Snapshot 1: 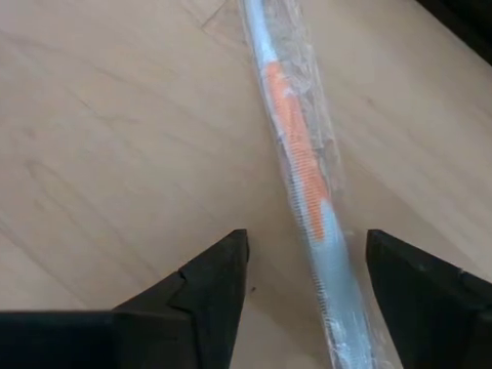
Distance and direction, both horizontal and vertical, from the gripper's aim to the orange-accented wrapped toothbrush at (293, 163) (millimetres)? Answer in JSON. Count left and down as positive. {"left_mm": 4, "down_mm": -24}
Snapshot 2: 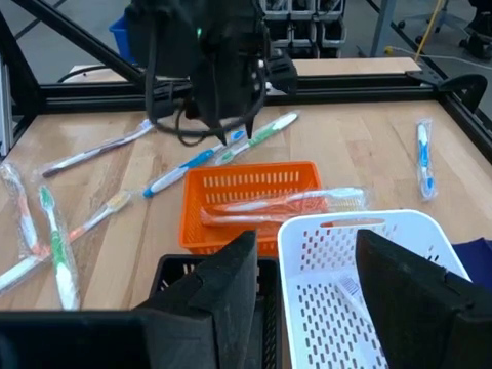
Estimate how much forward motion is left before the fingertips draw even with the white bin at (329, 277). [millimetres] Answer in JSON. {"result_mm": 198}
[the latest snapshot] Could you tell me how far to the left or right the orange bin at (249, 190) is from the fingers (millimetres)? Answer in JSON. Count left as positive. {"left_mm": 41}
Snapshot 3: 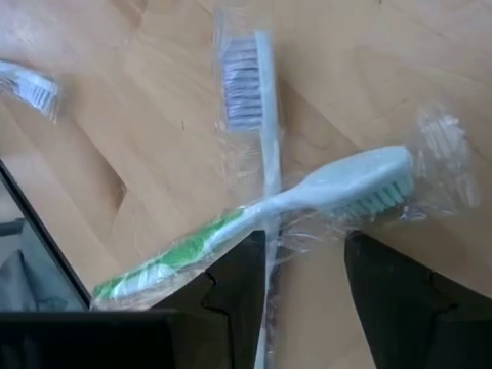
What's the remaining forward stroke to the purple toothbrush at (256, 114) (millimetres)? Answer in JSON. {"result_mm": 14}
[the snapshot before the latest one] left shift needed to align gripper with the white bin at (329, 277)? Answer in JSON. {"result": false}
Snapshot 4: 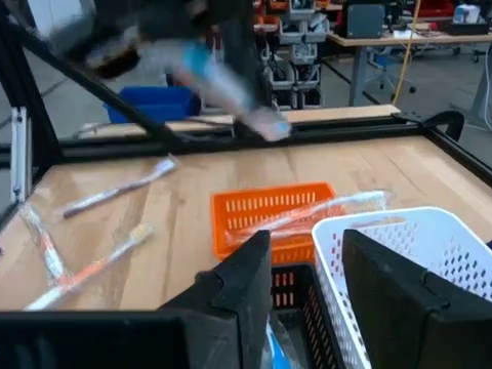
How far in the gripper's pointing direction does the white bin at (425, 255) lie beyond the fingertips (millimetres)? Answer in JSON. {"result_mm": 210}
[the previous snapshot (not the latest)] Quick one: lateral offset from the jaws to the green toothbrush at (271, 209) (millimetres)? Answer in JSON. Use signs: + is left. {"left_mm": 11}
